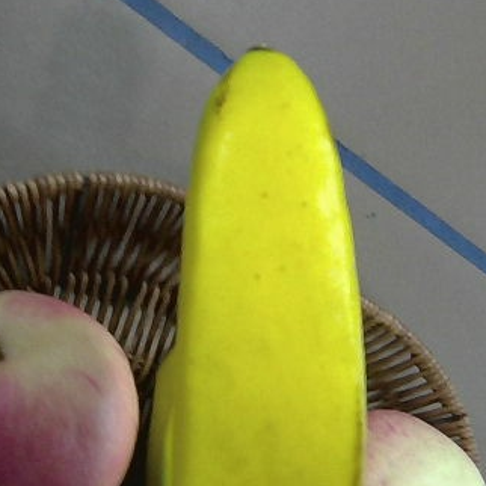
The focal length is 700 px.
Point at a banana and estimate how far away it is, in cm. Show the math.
Pixel: (257, 430)
Edges: (177, 339), (361, 339)
Size in pixels = 361 - 177 = 184 px
Physical size ≈ 3.0 cm
Depth = focal length * physical size / size in pixels = 700 * 3.0 / 184 = 11.4 cm
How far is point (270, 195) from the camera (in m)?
0.12
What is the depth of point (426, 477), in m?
0.28
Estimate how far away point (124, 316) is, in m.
0.29
